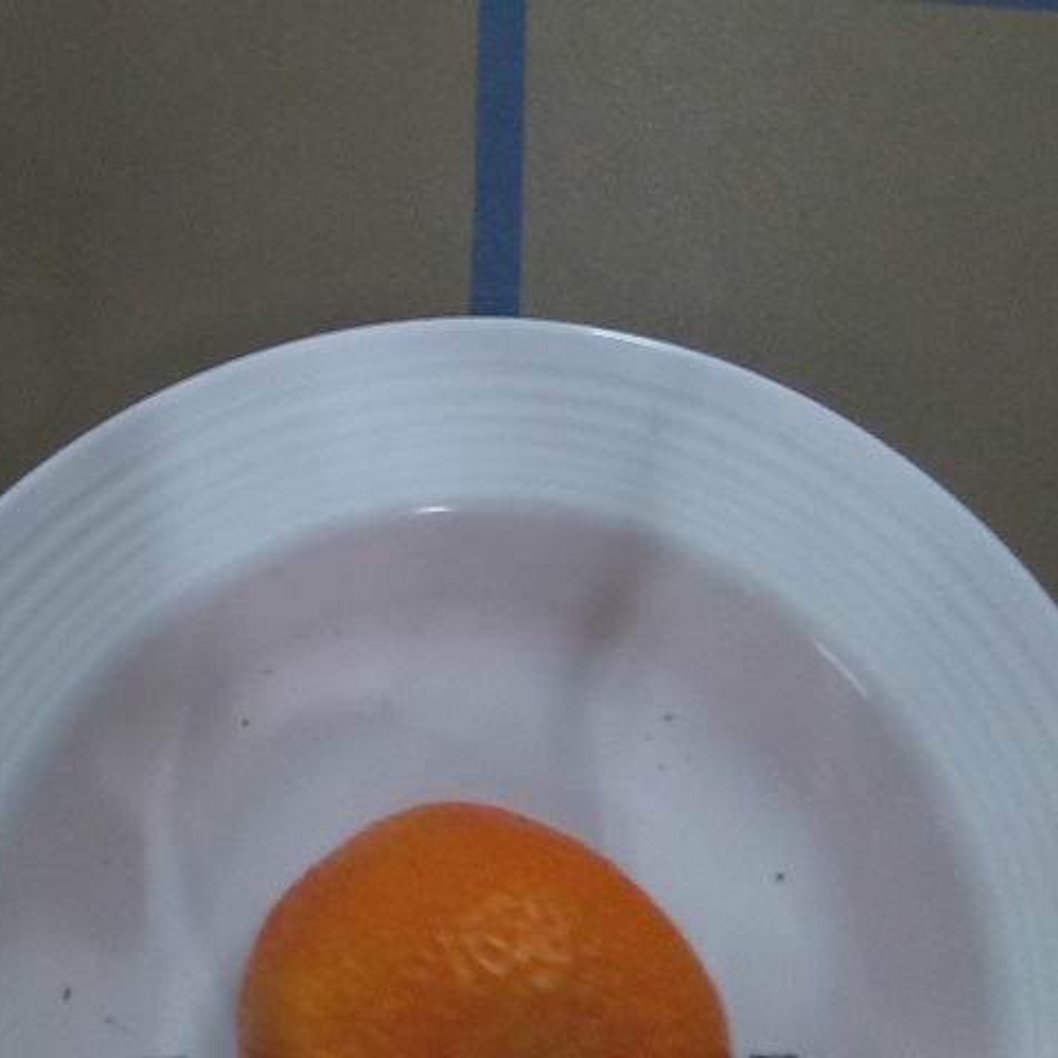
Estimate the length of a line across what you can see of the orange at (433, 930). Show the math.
Real span ~ 5.9 cm
Opposite edges: (263, 930), (675, 930)
Apparent span = 675 - 263 = 412 px
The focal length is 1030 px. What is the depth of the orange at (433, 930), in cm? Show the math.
Distance = focal length * real span / apparent span = 1030 * 5.9 / 412 = 14.8 cm
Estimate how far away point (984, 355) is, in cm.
21.2
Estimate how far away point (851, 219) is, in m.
0.217
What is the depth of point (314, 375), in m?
0.166
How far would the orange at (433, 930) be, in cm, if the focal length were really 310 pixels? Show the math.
Distance = focal length * real span / apparent span = 310 * 5.9 / 412 = 4.4 cm
